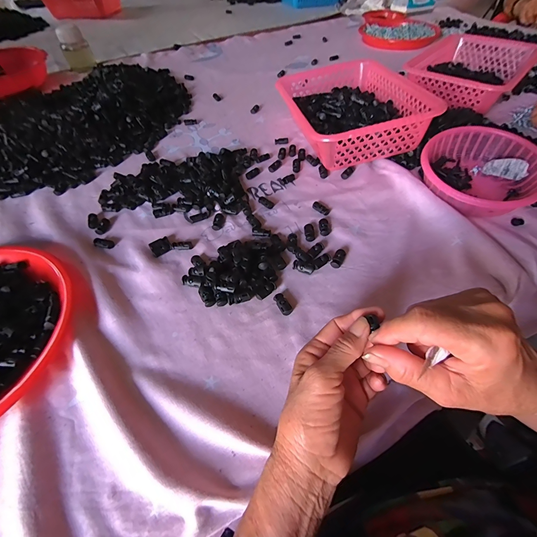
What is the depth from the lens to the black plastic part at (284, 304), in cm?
35.3
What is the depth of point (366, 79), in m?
0.51
